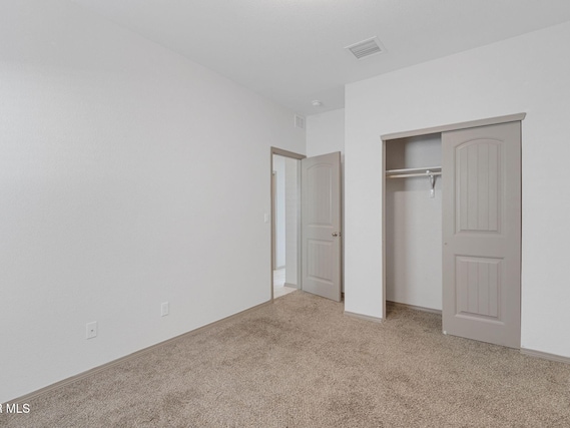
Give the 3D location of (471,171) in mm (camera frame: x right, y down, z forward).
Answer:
(1821, -413, 2839)

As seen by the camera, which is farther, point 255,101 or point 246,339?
point 255,101

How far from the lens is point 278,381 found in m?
2.15

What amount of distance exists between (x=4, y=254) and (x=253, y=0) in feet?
8.02

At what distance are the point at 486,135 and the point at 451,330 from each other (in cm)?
195

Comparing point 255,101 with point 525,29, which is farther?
point 255,101

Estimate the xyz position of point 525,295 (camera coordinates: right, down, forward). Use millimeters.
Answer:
(2122, 717, 2571)

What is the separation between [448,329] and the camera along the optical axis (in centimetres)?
297

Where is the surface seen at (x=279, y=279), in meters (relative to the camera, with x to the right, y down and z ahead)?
(-0.10, 1.25, 5.49)

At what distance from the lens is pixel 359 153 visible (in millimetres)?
3447

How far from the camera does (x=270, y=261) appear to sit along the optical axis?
4.05 meters

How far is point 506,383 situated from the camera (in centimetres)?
213

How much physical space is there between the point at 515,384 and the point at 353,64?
3122 millimetres

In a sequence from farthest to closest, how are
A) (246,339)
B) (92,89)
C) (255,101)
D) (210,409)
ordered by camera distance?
(255,101) → (246,339) → (92,89) → (210,409)

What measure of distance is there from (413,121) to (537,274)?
1813mm

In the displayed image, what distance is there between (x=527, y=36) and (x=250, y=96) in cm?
282

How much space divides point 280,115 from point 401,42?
194cm

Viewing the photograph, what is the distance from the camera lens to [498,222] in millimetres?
2717

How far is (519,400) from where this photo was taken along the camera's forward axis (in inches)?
76.3

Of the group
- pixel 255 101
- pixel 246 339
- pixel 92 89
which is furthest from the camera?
pixel 255 101

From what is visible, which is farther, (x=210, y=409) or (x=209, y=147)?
(x=209, y=147)

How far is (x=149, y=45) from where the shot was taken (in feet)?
8.56

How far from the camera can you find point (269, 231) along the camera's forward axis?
4.04 m
